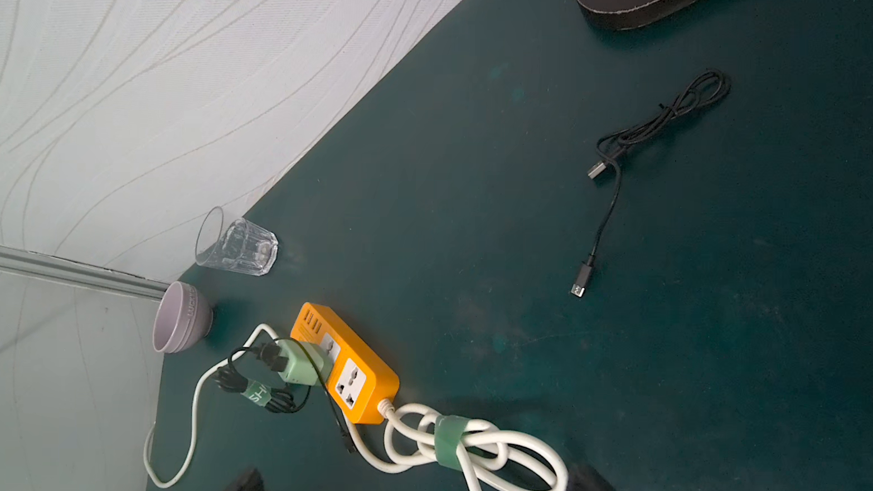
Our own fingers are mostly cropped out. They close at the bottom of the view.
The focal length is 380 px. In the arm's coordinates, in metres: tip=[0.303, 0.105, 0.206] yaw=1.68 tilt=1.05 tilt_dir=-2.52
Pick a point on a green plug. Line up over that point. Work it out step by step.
Green plug: at (300, 360)
Going straight down, the gripper lands at: (617, 465)
Error right in the image: about -0.238 m
Error up in the image: about 0.075 m
Image right, in the arm's axes = (cos(yaw), sin(yaw)) = (cos(1.68), sin(1.68)) = (-0.109, 0.994)
Image up, in the arm's axes = (-sin(yaw), cos(yaw)) = (-0.994, -0.109)
Move = error right * image right + error up * image up = -0.238 * (-0.109, 0.994) + 0.075 * (-0.994, -0.109) = (-0.049, -0.245) m
New position = tip + move = (0.303, 0.105) + (-0.049, -0.245) = (0.254, -0.140) m
Distance to move = sqrt((-0.049)^2 + (-0.245)^2) = 0.250 m
Lined up before moving (within 0.02 m)? 0.250 >= 0.02, so no
